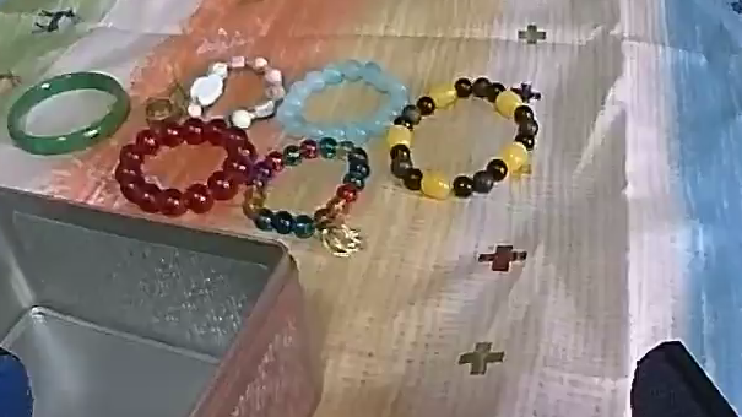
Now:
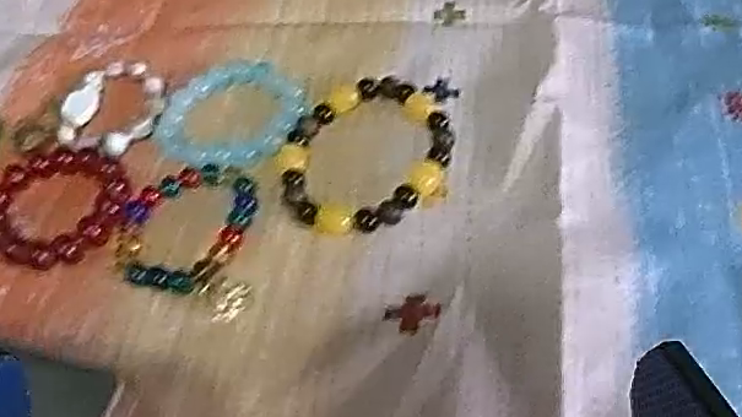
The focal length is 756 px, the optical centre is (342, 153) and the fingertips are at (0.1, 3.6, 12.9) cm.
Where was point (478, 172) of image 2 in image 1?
[556, 157]
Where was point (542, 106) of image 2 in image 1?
[610, 107]
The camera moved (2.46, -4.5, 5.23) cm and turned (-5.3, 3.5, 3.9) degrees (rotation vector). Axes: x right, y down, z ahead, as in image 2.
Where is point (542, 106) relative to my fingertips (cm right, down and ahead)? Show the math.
Match in image 1: (610, 107)
Lens distortion: small
Without the rotation = (610, 107) rotated by (5.3, -3.5, -3.9) degrees = (556, 21)
Shift in y = 21 − 106 = -85 px
Pixels from centre = 21 − 153 = -132 px
Depth = (focal length × move down − pixels from centre × move ahead) / shift = (756 × (-4.5) − (-132) × 5.23) / (-85) = (-3402 − (-690.36)) / (-85) = -2711.64 / (-85) = 31.9 cm
Right of the camera ≈ 8.6 cm
Down from the camera ≈ -2.1 cm
From the fingertips = (right, down, depth) − fingertips = (8.6, -2.1, 31.9) − (0.1, 3.6, 12.9) = (8.5, -5.7, 19.0) cm
Between the fingers? no
